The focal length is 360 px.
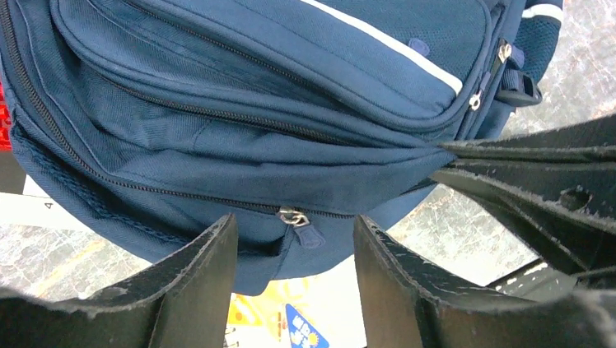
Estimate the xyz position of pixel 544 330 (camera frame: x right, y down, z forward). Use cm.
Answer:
(2.5, 1.7, 3.8)

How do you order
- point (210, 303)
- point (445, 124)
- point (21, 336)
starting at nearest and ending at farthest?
point (21, 336)
point (210, 303)
point (445, 124)

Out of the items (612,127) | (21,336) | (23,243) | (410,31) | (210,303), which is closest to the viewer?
(21,336)

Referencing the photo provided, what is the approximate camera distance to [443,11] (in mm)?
229

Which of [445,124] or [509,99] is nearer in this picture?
[445,124]

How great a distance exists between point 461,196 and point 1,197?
39.1cm

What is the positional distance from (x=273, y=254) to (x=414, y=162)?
88 millimetres

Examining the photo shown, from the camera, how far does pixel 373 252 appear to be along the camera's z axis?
0.341 feet

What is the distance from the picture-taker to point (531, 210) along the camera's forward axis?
0.490 feet

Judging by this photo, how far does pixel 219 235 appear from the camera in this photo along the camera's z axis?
0.384 ft

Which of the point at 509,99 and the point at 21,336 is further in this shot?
the point at 509,99

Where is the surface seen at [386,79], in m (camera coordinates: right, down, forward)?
(0.040, -0.049, 0.185)

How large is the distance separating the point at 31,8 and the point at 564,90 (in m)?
0.469

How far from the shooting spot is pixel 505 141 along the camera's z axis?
0.508 feet

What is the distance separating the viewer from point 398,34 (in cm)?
21.0

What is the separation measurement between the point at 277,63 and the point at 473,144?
0.326 feet

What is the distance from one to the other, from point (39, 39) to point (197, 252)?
0.137m

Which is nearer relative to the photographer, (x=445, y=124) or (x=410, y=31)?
(x=445, y=124)

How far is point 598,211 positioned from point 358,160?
3.40 inches

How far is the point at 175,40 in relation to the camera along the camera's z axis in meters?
0.169

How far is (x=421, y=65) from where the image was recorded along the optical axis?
0.643ft

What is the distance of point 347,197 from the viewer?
0.166m

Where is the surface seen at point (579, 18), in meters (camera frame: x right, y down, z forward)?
(0.309, -0.177, 0.411)
